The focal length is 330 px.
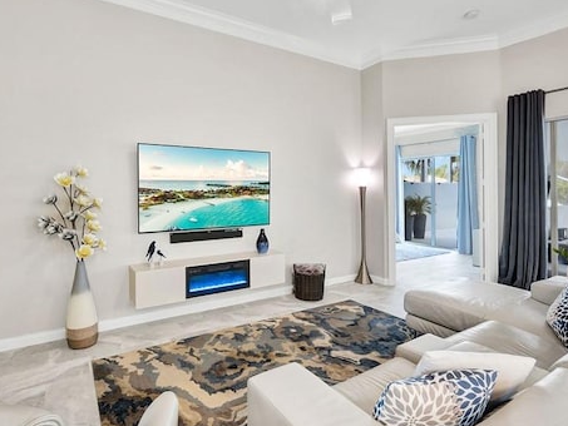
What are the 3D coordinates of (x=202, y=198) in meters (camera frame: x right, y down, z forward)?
(-0.87, -0.16, 3.41)

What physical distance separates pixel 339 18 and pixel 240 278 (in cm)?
258

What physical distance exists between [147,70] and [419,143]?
273 inches

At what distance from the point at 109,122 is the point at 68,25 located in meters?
0.88

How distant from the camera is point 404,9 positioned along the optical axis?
11.5 ft

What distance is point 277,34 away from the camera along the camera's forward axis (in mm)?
3898

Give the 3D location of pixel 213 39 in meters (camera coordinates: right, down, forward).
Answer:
(-0.78, -1.90, 3.50)

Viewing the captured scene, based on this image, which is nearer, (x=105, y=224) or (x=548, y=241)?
(x=105, y=224)

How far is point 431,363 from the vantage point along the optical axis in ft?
4.10

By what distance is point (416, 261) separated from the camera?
6.37 metres

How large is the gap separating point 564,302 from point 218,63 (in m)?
3.53

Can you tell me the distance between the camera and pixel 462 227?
280 inches

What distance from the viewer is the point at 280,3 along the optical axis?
329 cm

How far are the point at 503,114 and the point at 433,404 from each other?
4358mm

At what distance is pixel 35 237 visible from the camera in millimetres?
2627

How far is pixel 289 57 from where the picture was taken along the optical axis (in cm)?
410

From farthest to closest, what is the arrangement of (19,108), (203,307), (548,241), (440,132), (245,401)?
1. (440,132)
2. (548,241)
3. (203,307)
4. (19,108)
5. (245,401)

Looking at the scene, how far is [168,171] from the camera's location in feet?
10.4

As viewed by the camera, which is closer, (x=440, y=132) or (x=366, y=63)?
(x=366, y=63)

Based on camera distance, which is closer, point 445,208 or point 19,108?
point 19,108

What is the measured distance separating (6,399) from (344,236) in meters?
3.87

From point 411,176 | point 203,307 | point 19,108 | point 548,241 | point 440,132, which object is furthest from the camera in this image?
point 411,176

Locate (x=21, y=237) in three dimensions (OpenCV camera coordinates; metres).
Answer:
(-2.19, 0.20, 2.57)
